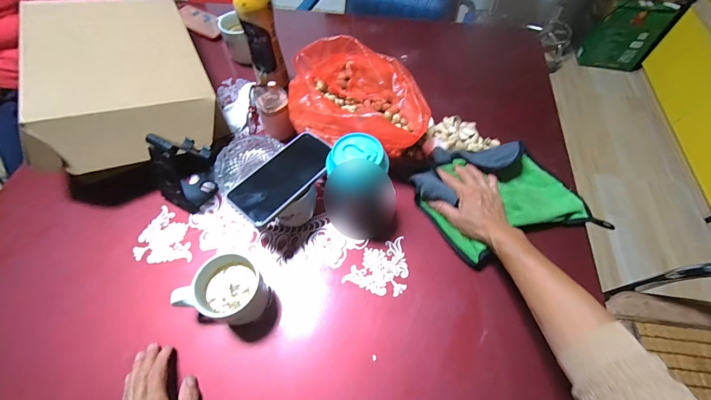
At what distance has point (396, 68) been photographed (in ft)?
1.885

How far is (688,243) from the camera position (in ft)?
4.383

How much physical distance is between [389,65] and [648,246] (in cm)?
138.6

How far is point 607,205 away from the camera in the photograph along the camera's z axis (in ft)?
4.612

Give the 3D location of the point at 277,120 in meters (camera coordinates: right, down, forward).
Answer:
(-0.141, -0.145, 0.590)

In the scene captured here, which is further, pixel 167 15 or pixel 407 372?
pixel 167 15

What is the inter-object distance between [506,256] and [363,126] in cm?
28.2

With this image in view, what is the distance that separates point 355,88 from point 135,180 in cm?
41.4

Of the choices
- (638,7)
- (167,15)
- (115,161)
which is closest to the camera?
(115,161)

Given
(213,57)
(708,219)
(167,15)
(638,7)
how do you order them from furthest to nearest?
(638,7) → (708,219) → (213,57) → (167,15)

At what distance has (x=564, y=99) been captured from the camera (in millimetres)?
1686

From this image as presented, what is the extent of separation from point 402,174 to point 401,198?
0.140 ft

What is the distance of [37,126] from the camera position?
444mm

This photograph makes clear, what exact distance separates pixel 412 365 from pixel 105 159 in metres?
0.536

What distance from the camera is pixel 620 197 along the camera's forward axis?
1450mm

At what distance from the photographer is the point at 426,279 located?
476 mm

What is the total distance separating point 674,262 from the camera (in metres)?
1.279

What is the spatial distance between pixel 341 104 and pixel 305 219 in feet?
0.754

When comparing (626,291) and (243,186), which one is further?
(626,291)

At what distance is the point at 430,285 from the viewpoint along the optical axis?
470mm

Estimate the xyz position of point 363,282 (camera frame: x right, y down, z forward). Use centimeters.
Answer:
(1.1, 12.0, 47.2)

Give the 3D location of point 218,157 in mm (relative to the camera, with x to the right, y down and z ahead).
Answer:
(-235, -73, 556)

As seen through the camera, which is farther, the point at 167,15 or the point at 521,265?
the point at 167,15
